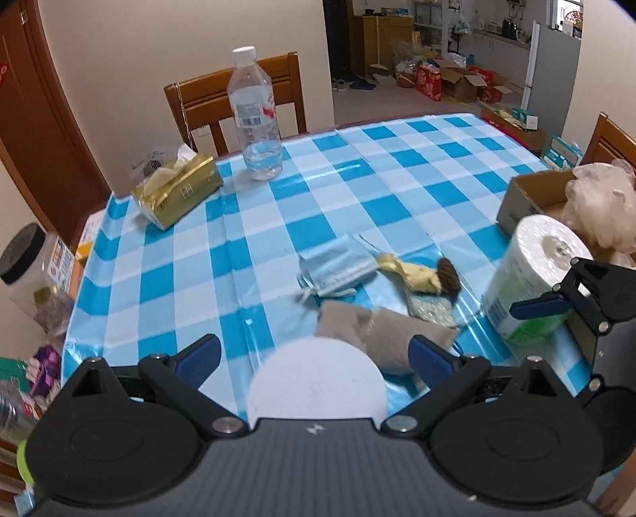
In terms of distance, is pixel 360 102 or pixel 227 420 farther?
pixel 360 102

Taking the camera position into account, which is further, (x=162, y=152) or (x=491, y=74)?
(x=491, y=74)

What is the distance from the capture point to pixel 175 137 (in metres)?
1.76

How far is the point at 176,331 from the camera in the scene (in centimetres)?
31.2

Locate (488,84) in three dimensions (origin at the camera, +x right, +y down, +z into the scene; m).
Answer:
(2.015, -2.114, 2.511)

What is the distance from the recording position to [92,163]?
1.54 m

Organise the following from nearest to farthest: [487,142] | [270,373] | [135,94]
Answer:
1. [270,373]
2. [487,142]
3. [135,94]

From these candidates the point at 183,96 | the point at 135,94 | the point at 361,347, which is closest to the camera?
the point at 361,347

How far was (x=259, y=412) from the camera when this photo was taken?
185mm

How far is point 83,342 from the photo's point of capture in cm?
28.1

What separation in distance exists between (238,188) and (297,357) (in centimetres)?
35.1

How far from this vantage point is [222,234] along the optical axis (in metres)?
0.41

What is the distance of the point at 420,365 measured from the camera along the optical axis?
12.1 centimetres

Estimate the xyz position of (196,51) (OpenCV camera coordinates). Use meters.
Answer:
(-0.735, -1.348, 1.380)

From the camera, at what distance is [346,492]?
4.0 cm

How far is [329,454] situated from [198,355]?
0.08m

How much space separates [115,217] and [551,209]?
2.565 feet

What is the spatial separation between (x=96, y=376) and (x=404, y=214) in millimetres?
396

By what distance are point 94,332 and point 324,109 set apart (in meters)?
2.15

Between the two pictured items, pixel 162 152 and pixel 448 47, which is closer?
pixel 162 152

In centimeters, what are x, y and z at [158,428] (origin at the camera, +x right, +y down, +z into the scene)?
(-3.4, 3.5, 5.1)

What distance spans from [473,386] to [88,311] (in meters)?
0.44

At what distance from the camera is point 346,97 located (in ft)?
8.98
